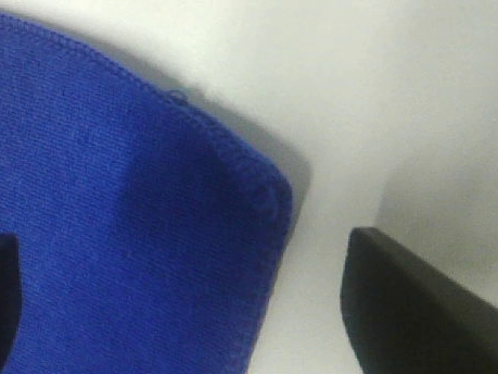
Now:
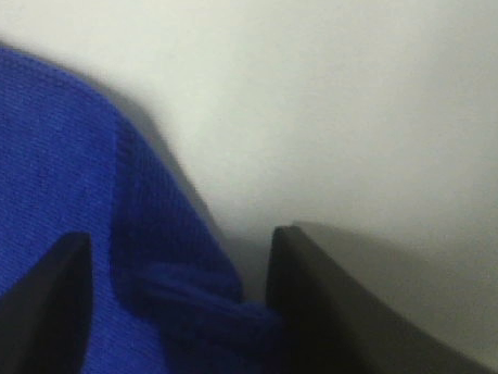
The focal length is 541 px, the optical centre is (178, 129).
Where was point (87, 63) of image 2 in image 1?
out of view
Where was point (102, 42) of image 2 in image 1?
out of view
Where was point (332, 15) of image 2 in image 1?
out of view
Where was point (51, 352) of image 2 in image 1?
on the gripper
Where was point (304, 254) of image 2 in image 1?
on the gripper
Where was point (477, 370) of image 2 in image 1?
on the gripper
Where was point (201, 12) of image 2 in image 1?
out of view
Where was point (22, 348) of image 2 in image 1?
on the gripper
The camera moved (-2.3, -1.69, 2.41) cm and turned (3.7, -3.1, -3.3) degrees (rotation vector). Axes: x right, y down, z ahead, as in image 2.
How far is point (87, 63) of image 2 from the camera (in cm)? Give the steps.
In image 1: out of view, so can't triangulate
Estimated depth ≈ 15.8 cm
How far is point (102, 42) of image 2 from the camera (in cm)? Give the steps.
In image 1: out of view, so can't triangulate
Estimated depth ≈ 15.6 cm
